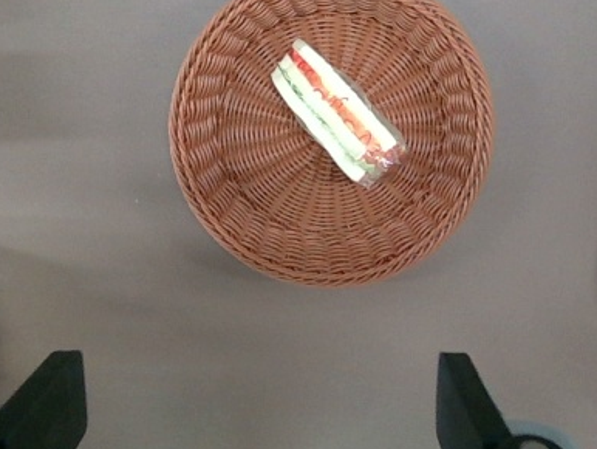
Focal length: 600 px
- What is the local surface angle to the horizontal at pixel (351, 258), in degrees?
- 54°
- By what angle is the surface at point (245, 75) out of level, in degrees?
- 5°
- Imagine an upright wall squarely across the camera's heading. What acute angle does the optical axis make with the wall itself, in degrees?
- 16°
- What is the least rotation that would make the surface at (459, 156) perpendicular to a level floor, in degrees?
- 29°
